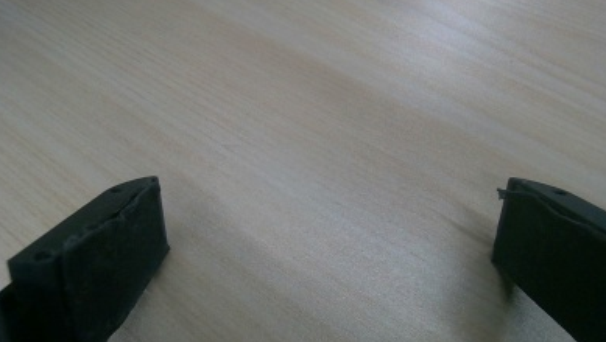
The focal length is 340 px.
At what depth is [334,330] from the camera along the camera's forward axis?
9.0 centimetres

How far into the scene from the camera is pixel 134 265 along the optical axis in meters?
0.072

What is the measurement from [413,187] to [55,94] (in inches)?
5.16

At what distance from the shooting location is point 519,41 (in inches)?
5.38

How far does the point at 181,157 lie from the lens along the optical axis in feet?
0.365

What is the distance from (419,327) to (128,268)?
0.242 feet

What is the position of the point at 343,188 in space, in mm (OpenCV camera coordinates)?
(13, 6, 108)

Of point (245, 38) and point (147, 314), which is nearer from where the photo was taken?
point (147, 314)

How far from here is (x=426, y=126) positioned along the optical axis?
0.118 metres

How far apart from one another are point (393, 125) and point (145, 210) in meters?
0.083

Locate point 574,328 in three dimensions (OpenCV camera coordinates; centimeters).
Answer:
(4.9, 2.9, 6.2)

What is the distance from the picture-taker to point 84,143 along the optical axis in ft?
0.369

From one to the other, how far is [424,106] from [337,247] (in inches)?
2.40

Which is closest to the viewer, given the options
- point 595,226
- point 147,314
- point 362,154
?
point 595,226

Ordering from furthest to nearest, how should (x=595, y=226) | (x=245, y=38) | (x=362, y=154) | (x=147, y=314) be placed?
(x=245, y=38) > (x=362, y=154) > (x=147, y=314) > (x=595, y=226)

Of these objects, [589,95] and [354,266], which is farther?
[589,95]

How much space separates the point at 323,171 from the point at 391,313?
4.6cm

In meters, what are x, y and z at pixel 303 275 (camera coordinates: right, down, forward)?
(0.000, 0.030, 0.096)

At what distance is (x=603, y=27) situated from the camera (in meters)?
0.141

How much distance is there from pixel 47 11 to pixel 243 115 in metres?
0.102

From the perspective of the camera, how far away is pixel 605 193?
0.356 feet

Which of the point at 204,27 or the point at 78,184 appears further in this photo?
the point at 204,27

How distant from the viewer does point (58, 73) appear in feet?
0.411
